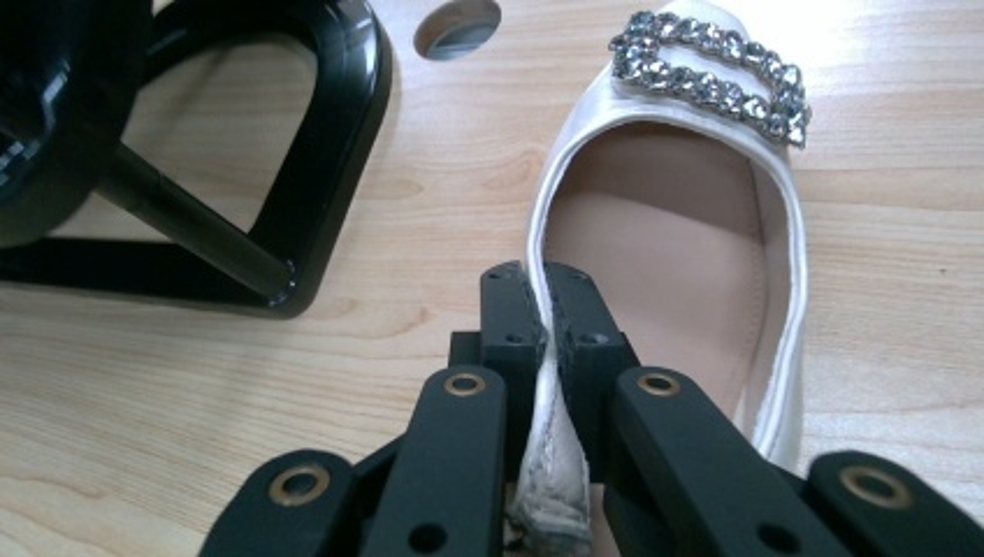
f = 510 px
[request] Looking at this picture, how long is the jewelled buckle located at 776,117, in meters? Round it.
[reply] Approximately 0.05m.
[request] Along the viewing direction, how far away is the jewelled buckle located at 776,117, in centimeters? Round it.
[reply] Looks like 12cm.
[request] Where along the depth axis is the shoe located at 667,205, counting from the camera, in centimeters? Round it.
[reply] Estimated at 16cm.
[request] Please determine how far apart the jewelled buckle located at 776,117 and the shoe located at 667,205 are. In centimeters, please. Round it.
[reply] Around 5cm, point to point.
